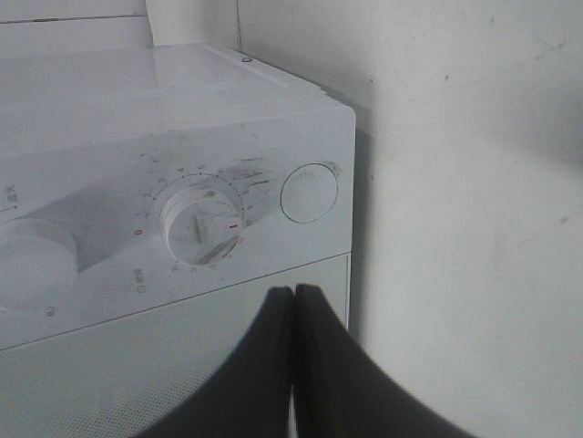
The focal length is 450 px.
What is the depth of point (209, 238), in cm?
21.7
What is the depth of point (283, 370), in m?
0.079
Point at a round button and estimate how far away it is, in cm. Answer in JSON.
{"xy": [310, 192], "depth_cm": 25.0}
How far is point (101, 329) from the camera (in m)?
0.232
